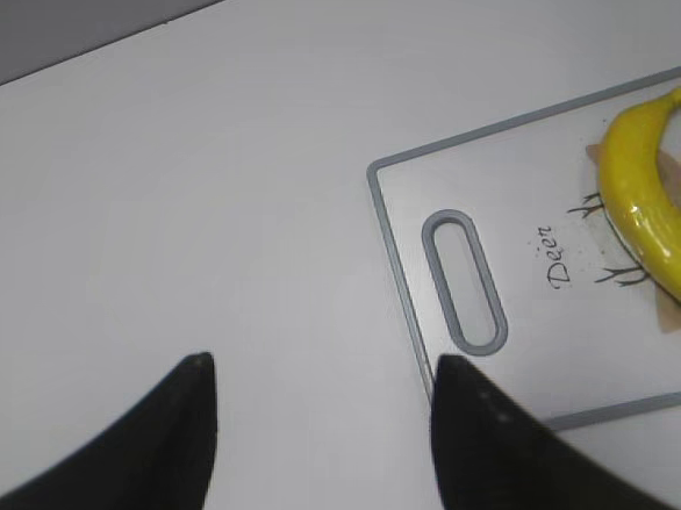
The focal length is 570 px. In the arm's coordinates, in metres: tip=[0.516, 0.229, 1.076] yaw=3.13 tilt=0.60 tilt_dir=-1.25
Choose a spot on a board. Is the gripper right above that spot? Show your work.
Board: pixel (402, 275)
Spot straight below the gripper: (407, 376)
Offset right in the image ≈ -0.002 m
Offset up in the image ≈ 0.074 m
Image right, in the arm's axes = (cos(yaw), sin(yaw)) = (cos(3.13), sin(3.13)) = (-1.000, 0.012)
Image up, in the arm's axes = (-sin(yaw), cos(yaw)) = (-0.012, -1.000)
Move = offset right × image right + offset up × image up = -0.002 × (-1.000, 0.012) + 0.074 × (-0.012, -1.000) = (0.001, -0.074) m
Target = tip + move = (0.516, 0.229) + (0.001, -0.074) = (0.517, 0.155) m
Length of the move = √(0.001² + (-0.074)²) = 0.074 m
Lined up (within 0.02 m)? 0.074 ≥ 0.02, so no
